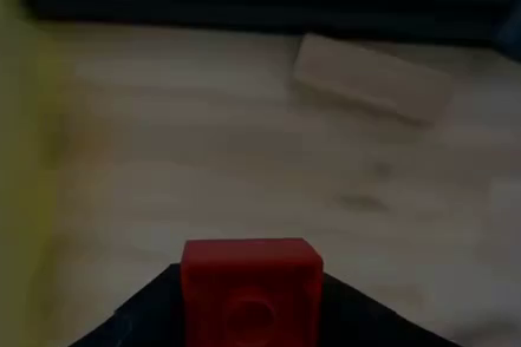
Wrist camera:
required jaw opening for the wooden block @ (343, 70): 2.4 cm
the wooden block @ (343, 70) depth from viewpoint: 18.4 cm
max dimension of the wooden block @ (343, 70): 7.4 cm
